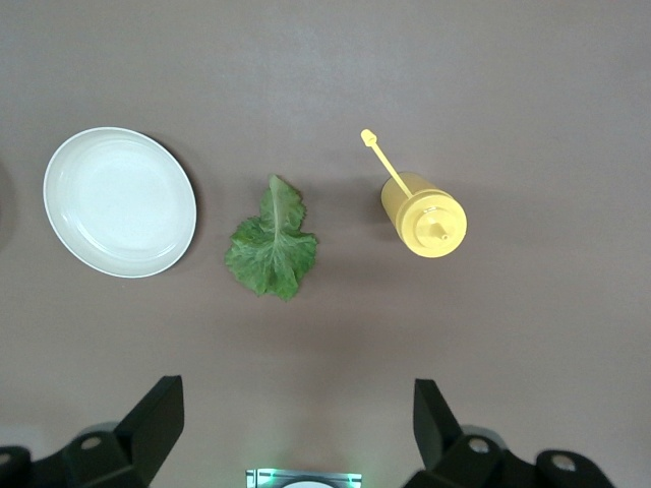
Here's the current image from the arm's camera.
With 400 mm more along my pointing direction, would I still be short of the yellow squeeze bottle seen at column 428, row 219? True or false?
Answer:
false
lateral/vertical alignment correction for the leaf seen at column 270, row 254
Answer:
left 64 mm; up 5 mm
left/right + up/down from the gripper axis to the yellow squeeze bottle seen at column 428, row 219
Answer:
right 104 mm; up 61 mm
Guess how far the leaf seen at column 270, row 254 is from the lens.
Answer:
531 mm
